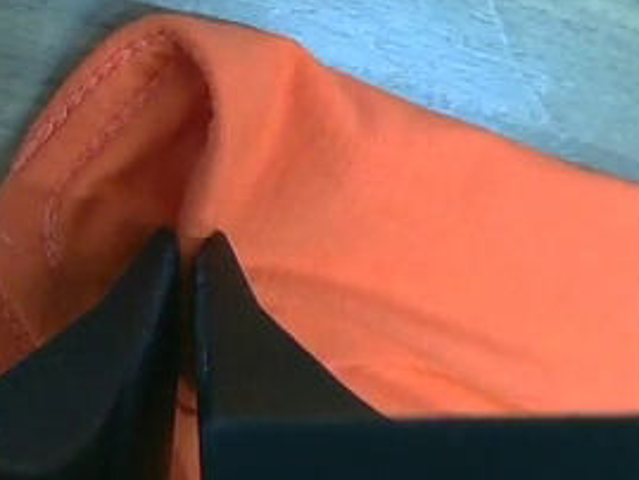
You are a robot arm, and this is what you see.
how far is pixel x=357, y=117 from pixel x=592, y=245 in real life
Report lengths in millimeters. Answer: Roughly 61 mm
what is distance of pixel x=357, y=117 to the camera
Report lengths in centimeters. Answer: Roughly 15.2 cm
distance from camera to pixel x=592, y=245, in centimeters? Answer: Roughly 18.5 cm
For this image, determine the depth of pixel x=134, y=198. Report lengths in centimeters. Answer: Roughly 14.3 cm
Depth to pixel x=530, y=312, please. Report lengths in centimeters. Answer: Roughly 18.4 cm
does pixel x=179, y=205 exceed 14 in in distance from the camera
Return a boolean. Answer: False
